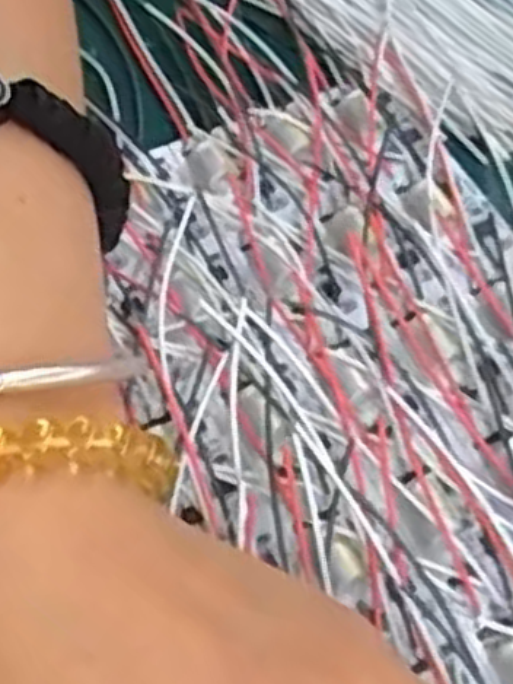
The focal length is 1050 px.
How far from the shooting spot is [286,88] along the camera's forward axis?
0.284 meters

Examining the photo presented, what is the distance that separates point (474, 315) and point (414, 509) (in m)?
0.054

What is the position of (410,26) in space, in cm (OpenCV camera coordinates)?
(4.5, -9.2, 30.4)

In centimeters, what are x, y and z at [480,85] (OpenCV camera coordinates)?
(6.3, -7.2, 29.4)

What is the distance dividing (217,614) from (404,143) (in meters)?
0.163

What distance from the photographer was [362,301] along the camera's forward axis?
9.96 inches

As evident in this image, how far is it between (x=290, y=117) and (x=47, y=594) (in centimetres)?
16.5

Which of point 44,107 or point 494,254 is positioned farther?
point 494,254

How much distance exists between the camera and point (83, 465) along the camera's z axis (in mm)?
171

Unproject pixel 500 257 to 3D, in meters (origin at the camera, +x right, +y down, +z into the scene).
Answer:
(0.061, -0.021, 0.265)

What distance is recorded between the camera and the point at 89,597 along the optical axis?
0.496ft

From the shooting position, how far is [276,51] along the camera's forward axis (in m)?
0.293

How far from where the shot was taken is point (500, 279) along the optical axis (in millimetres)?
260

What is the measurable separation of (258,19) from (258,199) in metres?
0.069

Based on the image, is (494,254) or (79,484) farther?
(494,254)

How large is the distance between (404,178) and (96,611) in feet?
0.537

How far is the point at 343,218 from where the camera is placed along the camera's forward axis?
267 mm

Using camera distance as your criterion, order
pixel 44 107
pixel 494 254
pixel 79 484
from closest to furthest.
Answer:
1. pixel 79 484
2. pixel 44 107
3. pixel 494 254

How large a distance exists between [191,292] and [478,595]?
0.092 meters

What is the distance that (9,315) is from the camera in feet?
0.595

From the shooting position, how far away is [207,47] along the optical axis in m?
0.294

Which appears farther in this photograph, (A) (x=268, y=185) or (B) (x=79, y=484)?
(A) (x=268, y=185)

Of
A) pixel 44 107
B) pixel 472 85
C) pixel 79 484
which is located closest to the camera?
pixel 79 484
